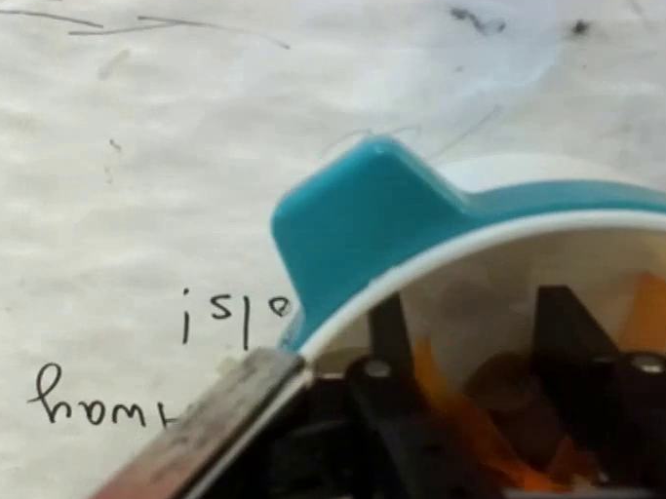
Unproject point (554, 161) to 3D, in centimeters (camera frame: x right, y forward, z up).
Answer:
(5.4, 17.4, 2.2)

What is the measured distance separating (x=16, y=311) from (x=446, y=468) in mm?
135

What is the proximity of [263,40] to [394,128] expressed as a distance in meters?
0.036

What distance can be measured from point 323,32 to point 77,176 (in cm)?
6.8

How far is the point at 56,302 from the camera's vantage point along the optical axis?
0.185 metres

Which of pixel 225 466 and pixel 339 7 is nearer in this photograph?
pixel 225 466

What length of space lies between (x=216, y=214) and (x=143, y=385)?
2.12 inches

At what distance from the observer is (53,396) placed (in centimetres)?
19.5

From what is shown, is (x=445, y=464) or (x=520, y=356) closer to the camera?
(x=445, y=464)

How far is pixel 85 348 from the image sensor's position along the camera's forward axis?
7.49 inches

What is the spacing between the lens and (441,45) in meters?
0.164

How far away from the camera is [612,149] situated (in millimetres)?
173

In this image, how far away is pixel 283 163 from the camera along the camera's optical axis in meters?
0.173

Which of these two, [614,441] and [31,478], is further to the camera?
[31,478]

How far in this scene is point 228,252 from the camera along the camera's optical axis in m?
0.181

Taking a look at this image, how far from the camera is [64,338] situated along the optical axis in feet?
0.621

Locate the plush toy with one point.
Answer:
(477,424)

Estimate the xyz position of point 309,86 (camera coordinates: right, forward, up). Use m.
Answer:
(-0.005, 0.166, 0.038)
